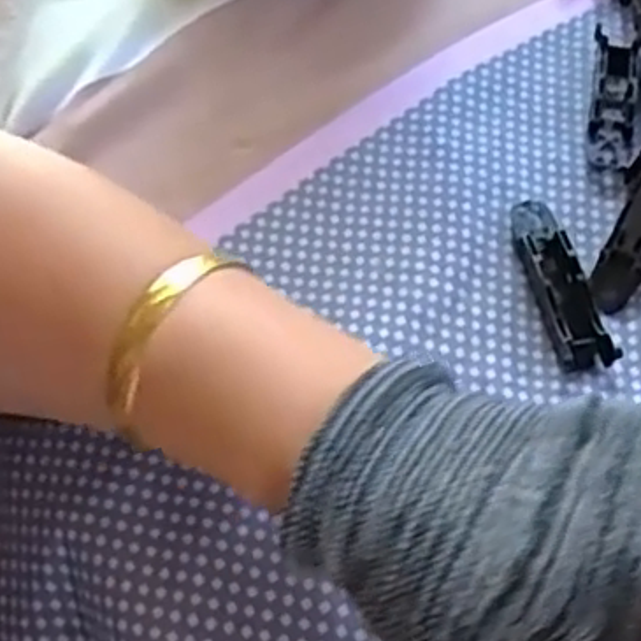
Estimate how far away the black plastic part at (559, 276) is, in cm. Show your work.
Edge pixels: (517, 204), (594, 369)
True size ≈ 5.7 cm
Size in the image = √((594 − 517)² + (369 − 204)²) = 182 px
Focal length ≈ 1050 px
Depth = focal length × true size ÷ size in the image = 1050 × 5.7 ÷ 182 = 32.9 cm
